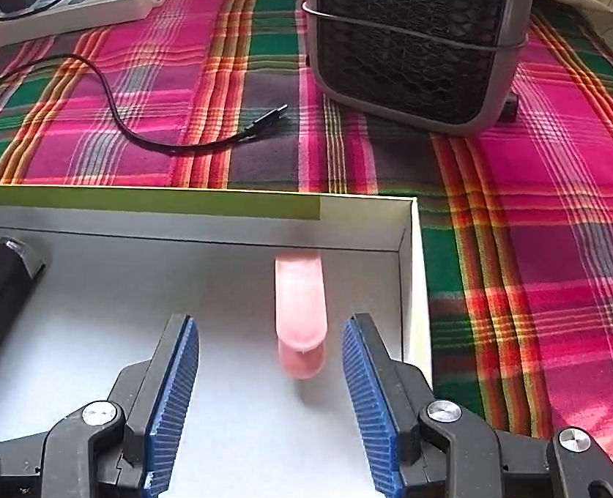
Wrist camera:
Checking the spot at pixel column 75, row 293 against the spot at pixel column 6, row 97, the farther from the camera turns out to be the spot at pixel column 6, row 97.
In this photo, of the spot at pixel column 102, row 122 and the spot at pixel column 266, row 399, the one closer to the camera is the spot at pixel column 266, row 399.
The scene depth at the spot at pixel column 419, row 165 is 23.2 centimetres.
In this image, the depth of the spot at pixel column 380, row 40 is roughly 20.8 centimetres.
From the lens, the spot at pixel column 354, row 155 is about 23.4 centimetres away.
